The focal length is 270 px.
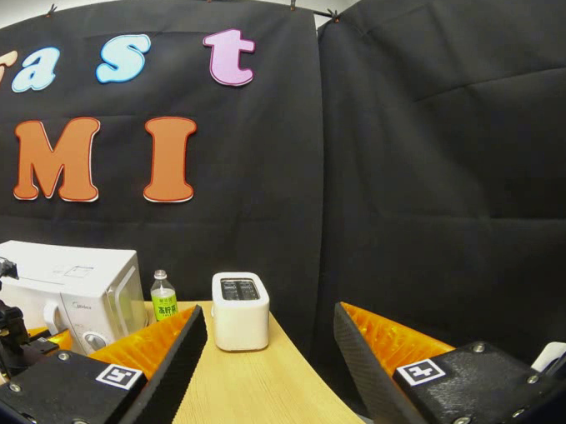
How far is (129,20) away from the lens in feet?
2.150

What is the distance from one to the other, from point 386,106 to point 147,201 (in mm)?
895

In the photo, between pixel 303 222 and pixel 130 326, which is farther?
pixel 303 222

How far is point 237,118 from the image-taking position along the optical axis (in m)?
0.874

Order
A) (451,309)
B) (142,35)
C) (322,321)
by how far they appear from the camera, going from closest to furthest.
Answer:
(451,309)
(142,35)
(322,321)

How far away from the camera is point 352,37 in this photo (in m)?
0.917

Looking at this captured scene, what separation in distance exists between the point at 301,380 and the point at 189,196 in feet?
2.283

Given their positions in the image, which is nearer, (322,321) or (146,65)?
(146,65)

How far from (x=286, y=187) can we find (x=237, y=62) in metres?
0.574

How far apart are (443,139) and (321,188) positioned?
505 mm

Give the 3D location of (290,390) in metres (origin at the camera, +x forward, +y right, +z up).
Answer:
(0.417, 0.021, -0.400)

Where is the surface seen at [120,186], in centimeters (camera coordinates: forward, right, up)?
(75.5, -53.0, 8.6)

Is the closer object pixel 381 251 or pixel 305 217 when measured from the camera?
pixel 381 251

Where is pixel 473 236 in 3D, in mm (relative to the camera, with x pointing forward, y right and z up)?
(563, 493, -83)

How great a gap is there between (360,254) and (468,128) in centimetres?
59.4

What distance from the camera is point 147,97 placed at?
74.1cm

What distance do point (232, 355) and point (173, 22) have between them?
126.3 cm

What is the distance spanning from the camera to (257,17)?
846mm

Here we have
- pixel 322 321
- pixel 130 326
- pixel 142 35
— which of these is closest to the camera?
pixel 130 326

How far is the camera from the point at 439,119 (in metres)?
0.630

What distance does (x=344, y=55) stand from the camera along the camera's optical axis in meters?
0.956

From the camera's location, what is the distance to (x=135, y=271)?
1.932 ft

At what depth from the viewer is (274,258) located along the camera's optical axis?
0.978m
